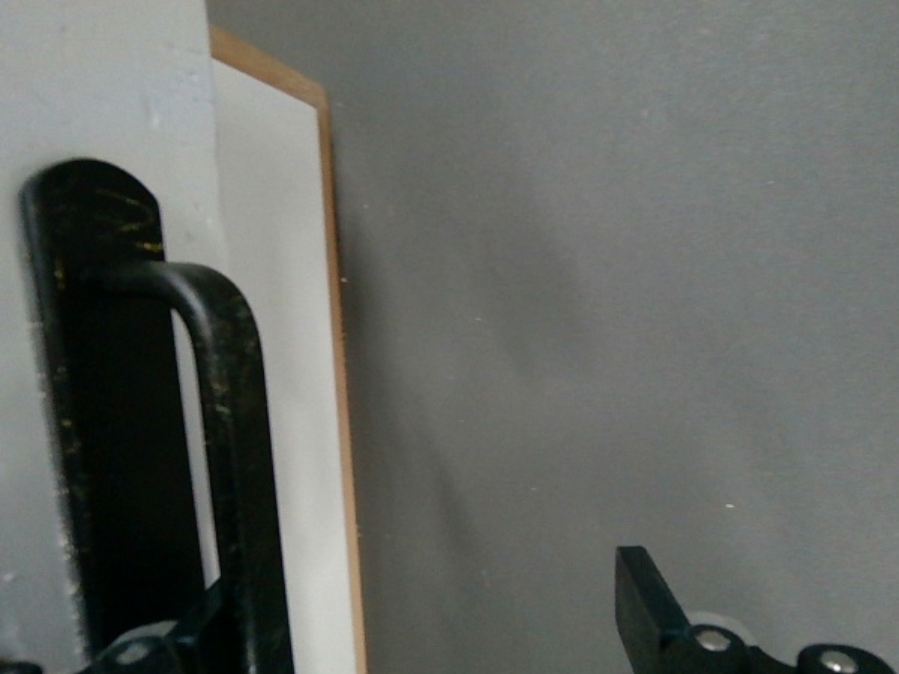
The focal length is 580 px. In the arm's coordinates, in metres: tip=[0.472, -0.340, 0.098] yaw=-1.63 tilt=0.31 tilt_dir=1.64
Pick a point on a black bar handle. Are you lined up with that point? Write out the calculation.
Black bar handle: pixel (227, 449)
Going straight down, the gripper lands at: (534, 471)
Offset right in the image ≈ -0.021 m
Offset up in the image ≈ 0.054 m
Image right, in the arm's axes = (cos(yaw), sin(yaw)) = (cos(-1.63), sin(-1.63)) = (-0.059, -0.998)
Image up, in the arm's axes = (-sin(yaw), cos(yaw)) = (0.998, -0.059)
Move = offset right × image right + offset up × image up = -0.021 × (-0.059, -0.998) + 0.054 × (0.998, -0.059) = (0.055, 0.018) m
New position = tip + move = (0.472, -0.340) + (0.055, 0.018) = (0.527, -0.322) m
Length of the move = √(0.055² + 0.018²) = 0.058 m
Lined up (within 0.02 m)? 0.058 ≥ 0.02, so no
